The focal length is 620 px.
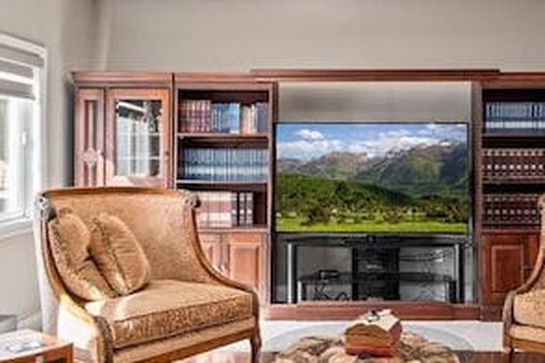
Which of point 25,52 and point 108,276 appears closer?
point 108,276

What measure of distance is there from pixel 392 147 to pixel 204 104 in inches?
61.6

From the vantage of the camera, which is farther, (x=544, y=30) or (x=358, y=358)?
(x=544, y=30)

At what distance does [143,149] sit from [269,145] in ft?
3.36

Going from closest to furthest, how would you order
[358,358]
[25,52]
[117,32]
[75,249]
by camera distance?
[358,358] < [75,249] < [25,52] < [117,32]

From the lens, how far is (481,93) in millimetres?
4645

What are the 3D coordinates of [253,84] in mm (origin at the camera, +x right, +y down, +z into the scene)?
(-132, -772, 5003)

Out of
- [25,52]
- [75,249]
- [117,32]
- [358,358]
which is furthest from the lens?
[117,32]

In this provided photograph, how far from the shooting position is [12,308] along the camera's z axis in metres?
4.57

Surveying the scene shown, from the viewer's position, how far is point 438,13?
16.7 ft

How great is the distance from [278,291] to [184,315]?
6.61 ft

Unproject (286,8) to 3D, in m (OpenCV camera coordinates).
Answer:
(0.14, -1.49, 5.37)

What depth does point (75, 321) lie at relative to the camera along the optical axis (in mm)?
3194

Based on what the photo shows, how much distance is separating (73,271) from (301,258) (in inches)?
88.5

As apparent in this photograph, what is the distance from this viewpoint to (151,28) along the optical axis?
5.64 meters

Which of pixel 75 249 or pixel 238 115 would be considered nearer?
pixel 75 249

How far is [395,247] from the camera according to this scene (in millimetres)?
4844

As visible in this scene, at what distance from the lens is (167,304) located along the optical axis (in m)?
3.25

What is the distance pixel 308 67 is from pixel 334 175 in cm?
104

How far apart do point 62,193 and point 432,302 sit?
8.97ft

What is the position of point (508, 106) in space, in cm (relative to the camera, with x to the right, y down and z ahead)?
(190, -61, 471)

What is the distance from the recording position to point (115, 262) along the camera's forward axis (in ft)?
11.5

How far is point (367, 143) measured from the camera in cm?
486
